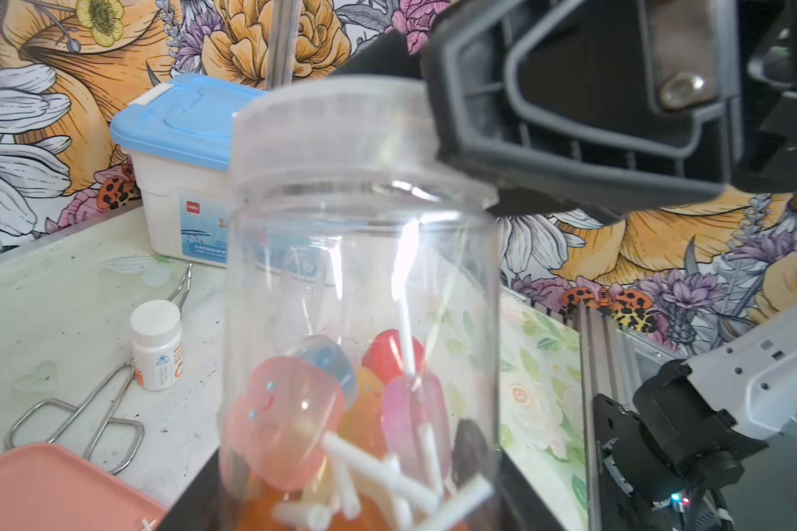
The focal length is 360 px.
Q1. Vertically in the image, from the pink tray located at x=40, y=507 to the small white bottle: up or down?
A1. up

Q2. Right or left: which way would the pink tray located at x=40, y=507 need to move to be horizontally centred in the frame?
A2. right

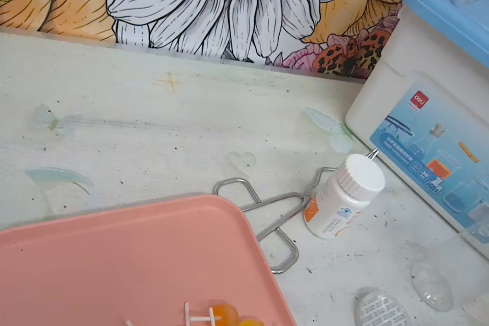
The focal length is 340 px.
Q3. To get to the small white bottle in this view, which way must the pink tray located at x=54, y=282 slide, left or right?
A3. right

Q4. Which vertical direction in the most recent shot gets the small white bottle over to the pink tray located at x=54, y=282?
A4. down

